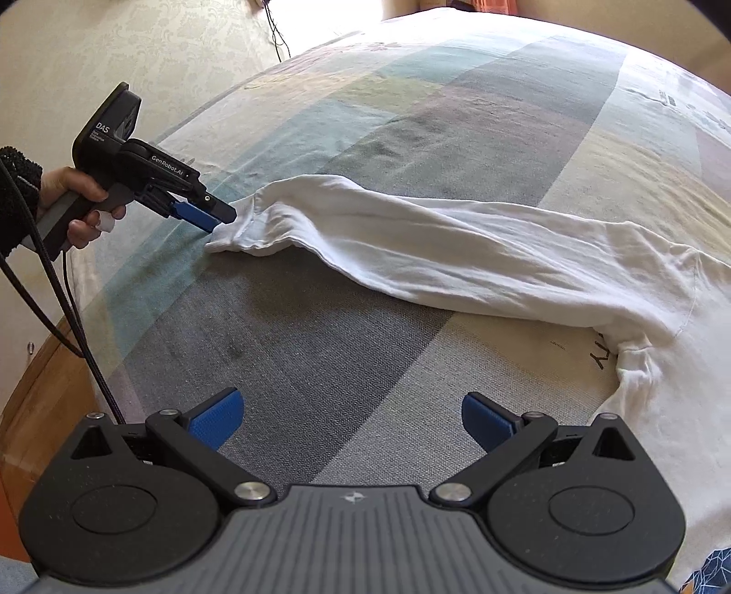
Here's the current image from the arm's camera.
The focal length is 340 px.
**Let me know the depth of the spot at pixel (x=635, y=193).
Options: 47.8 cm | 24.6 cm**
24.6 cm

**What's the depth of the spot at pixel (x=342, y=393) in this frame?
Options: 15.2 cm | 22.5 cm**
22.5 cm

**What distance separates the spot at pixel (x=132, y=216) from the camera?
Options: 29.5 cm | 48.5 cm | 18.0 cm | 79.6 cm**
48.5 cm

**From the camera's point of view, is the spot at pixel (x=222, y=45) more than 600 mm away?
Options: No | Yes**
Yes

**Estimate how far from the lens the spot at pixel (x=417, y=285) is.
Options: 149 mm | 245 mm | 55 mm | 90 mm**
245 mm

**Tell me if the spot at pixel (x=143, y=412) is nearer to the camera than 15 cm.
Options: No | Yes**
No

